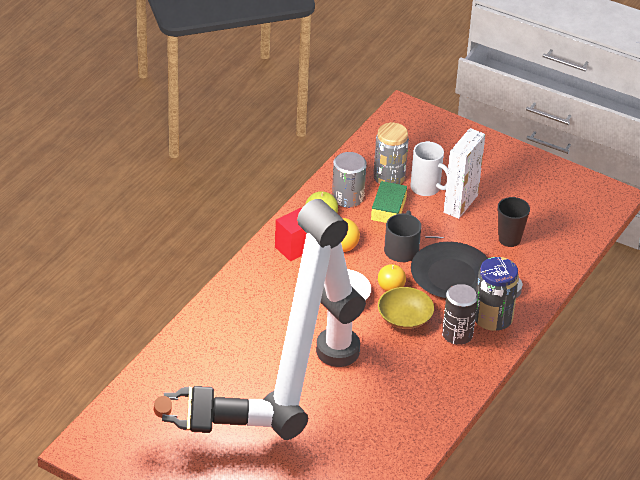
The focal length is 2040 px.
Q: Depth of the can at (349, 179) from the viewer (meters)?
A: 4.56 m
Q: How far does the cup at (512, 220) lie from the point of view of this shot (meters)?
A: 4.48 m
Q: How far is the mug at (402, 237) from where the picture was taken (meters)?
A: 4.45 m
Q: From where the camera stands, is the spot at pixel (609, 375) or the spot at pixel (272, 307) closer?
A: the spot at pixel (272, 307)
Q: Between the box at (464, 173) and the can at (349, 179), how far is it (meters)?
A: 0.26 m
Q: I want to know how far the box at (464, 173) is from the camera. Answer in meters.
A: 4.52 m
